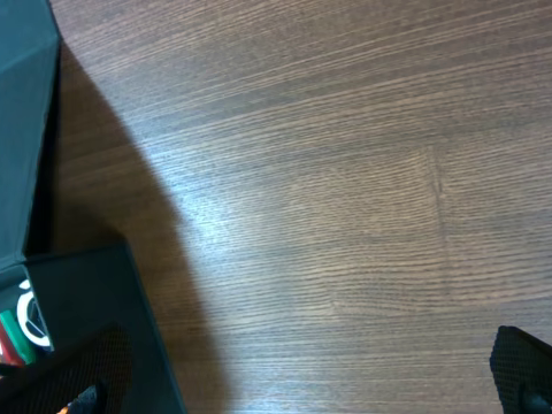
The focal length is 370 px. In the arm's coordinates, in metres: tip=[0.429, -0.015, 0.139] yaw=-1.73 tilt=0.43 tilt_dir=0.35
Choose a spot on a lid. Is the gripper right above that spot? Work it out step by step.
Lid: pixel (2, 33)
Spot straight below the gripper: (365, 246)
Error right in the picture ~ -0.292 m
Error up in the picture ~ 0.161 m
Picture right, in the arm's axes = (cos(yaw), sin(yaw)) = (cos(-1.73), sin(-1.73)) = (-0.159, -0.987)
Picture up, in the arm's axes = (-sin(yaw), cos(yaw)) = (0.987, -0.159)
Move = error right * picture right + error up * picture up = -0.292 * (-0.159, -0.987) + 0.161 * (0.987, -0.159) = (0.205, 0.263) m
New position = tip + move = (0.429, -0.015) + (0.205, 0.263) = (0.634, 0.248) m
Distance to move = sqrt(0.205**2 + 0.263**2) = 0.333 m
Lined up (within 0.02 m)? 0.333 >= 0.02, so no
